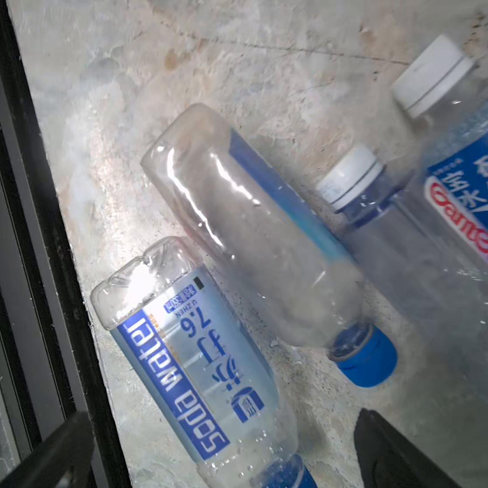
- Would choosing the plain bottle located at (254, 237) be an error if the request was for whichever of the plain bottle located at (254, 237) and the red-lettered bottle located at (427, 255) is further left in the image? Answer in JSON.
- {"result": "no"}
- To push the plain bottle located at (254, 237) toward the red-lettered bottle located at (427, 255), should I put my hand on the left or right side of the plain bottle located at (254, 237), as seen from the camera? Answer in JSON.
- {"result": "left"}
